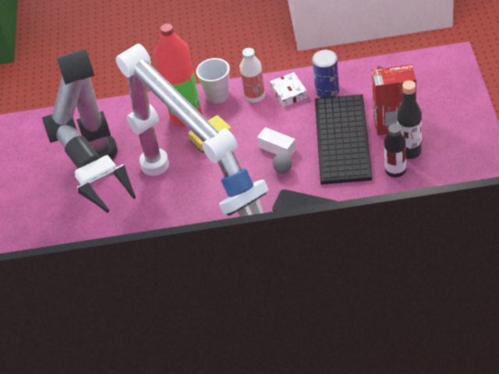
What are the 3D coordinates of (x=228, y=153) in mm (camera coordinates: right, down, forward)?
(-47, -77, 2522)

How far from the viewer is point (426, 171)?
279.5 cm

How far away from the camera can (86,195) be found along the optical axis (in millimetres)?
2604

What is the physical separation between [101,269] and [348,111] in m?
0.867

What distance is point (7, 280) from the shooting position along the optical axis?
2411mm

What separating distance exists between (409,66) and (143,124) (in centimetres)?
68.1

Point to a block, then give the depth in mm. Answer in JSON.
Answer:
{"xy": [276, 142], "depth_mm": 2863}

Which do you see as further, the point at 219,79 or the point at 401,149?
the point at 219,79

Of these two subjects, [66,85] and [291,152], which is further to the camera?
[291,152]

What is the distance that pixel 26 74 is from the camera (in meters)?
4.383

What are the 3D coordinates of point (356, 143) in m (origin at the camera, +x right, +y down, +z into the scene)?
(0.275, -0.111, 2.860)

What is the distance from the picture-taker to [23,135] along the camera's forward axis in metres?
3.044

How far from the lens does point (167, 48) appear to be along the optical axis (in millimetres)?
2811

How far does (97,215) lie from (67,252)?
0.465 meters

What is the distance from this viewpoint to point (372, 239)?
2.438 metres

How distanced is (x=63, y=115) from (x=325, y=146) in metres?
0.672

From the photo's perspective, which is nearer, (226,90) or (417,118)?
(417,118)

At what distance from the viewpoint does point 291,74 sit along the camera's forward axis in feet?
9.982
